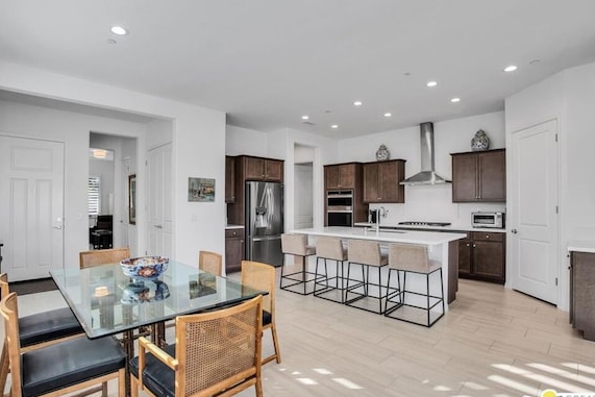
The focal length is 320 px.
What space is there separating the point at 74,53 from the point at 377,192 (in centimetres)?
556

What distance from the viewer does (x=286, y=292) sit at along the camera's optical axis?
460cm

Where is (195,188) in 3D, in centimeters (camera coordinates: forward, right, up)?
(502, -163, 16)

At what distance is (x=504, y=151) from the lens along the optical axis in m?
5.20

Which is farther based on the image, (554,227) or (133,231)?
(133,231)

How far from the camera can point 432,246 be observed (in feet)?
12.2

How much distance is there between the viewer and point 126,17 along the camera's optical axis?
264cm

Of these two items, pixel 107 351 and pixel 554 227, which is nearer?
pixel 107 351

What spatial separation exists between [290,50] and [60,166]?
4.55 meters

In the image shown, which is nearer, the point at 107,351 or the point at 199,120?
the point at 107,351

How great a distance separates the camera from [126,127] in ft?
19.5

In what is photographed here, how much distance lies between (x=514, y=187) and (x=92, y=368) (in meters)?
5.28

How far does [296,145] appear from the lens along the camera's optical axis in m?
7.80

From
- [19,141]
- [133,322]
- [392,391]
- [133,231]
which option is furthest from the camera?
[133,231]

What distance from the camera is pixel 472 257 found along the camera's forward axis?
5299 mm

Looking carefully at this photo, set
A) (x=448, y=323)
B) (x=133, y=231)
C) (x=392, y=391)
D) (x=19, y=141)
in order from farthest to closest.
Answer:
(x=133, y=231) → (x=19, y=141) → (x=448, y=323) → (x=392, y=391)

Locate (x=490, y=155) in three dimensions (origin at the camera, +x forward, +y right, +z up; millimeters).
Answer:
(5358, 3136, 694)

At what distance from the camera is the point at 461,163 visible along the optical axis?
5677 mm

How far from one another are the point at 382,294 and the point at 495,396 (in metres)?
2.10

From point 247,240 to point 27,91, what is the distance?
3821mm

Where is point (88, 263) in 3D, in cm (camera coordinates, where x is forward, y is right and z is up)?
(303, -205, -63)

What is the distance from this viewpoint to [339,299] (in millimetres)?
4218

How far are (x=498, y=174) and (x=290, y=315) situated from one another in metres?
4.07
